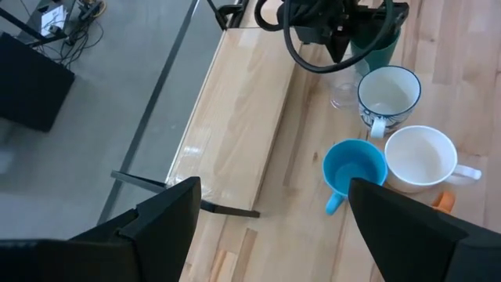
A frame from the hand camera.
Prompt: Which side of the handle near (337, 199), left or right as the camera sees it, would you poke so that it slides farther from the white mug near (419, 149)? Format: JSON
Response: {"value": "right"}

Prompt: Viewing this photo the right way up, on which side of the white mug near (419, 149) does the handle near (337, 199) appear: left or right? Format: JSON
Response: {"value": "left"}

Prompt: To get the blue cup near (354, 160) out of the picture by the shortest sideways route, do I slide it left or right? Format: JSON
Response: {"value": "right"}

Prompt: In standard image coordinates, where y grows downward, which of the handle near (337, 199) or the white mug near (419, 149) has the larger y value? Format: JSON
Response: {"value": "the handle"}

